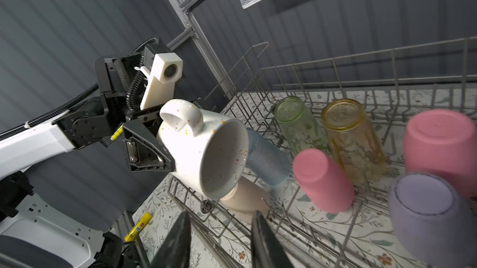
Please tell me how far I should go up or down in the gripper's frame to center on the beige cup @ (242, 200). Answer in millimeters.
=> down 217mm
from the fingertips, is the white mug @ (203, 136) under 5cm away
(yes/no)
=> no
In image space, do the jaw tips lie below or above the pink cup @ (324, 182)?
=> below
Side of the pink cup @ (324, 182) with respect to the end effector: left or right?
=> right
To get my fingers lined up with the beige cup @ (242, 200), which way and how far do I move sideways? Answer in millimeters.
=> right 45mm
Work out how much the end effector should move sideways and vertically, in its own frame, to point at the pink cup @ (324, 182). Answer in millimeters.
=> right 165mm, then down 135mm
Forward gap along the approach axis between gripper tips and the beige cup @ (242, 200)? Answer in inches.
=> 7.5in
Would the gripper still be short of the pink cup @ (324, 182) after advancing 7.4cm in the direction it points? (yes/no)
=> yes
